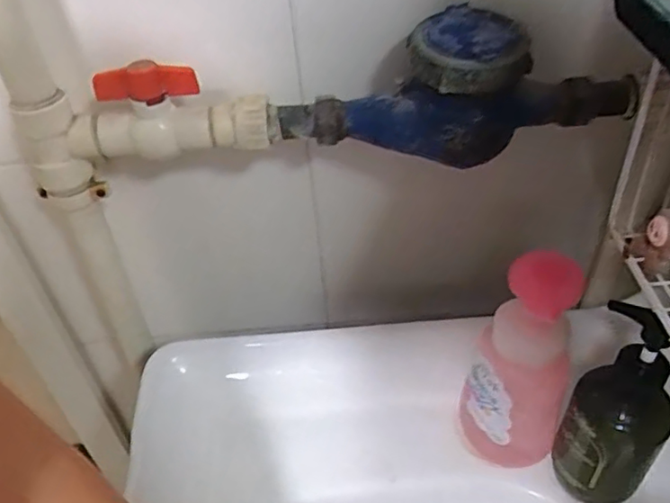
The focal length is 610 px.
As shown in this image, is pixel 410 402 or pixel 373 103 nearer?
pixel 373 103

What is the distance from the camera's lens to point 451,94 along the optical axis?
16.40 inches

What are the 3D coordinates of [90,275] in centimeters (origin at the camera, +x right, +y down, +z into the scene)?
(-23.4, 2.3, 57.5)

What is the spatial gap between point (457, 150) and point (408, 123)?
0.142 ft

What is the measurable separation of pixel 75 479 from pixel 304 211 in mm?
365

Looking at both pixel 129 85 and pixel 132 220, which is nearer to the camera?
pixel 129 85

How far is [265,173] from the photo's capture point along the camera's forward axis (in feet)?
1.84

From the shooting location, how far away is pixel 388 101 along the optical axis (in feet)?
1.45

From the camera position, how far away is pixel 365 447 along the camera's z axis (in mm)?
513

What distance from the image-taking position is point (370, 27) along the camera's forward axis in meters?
0.62

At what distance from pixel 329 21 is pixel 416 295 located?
30.8 centimetres

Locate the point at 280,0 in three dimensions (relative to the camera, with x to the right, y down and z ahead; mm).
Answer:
(-42, -193, 466)

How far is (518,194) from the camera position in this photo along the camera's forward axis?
0.53 metres

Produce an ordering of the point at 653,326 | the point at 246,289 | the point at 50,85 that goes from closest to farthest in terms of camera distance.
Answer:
the point at 653,326 → the point at 50,85 → the point at 246,289

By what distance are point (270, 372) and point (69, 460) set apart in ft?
0.89

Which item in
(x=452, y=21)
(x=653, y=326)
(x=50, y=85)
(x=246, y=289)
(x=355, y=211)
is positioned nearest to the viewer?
(x=653, y=326)

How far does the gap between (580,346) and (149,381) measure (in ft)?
1.26

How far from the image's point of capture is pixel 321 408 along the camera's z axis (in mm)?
528

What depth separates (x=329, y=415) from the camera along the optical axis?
0.53 meters

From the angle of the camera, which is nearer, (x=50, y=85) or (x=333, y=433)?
(x=50, y=85)

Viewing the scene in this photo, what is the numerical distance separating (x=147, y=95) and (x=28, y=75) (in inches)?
3.20

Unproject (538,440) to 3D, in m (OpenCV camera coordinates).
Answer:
(0.147, 0.136, 0.442)

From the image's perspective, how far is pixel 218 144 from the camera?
473mm
